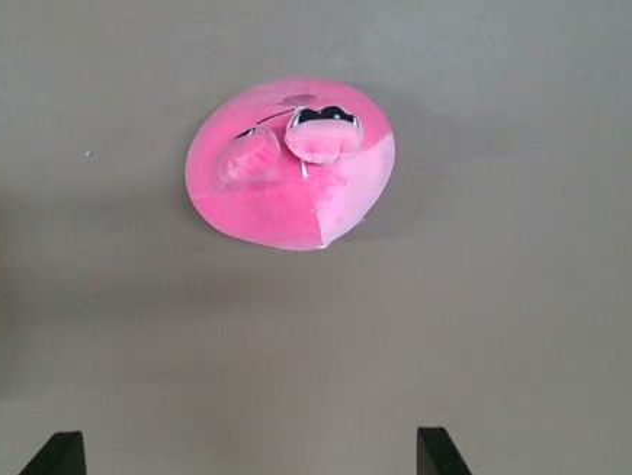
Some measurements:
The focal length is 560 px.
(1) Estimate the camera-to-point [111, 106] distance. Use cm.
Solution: Roughly 56.1 centimeters.
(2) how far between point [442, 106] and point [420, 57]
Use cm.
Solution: Somewhere around 5.3 centimeters.
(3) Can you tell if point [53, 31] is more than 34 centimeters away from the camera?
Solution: Yes.
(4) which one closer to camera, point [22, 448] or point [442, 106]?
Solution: point [442, 106]
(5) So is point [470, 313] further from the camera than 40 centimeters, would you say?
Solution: Yes.
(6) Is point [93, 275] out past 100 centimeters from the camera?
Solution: No.
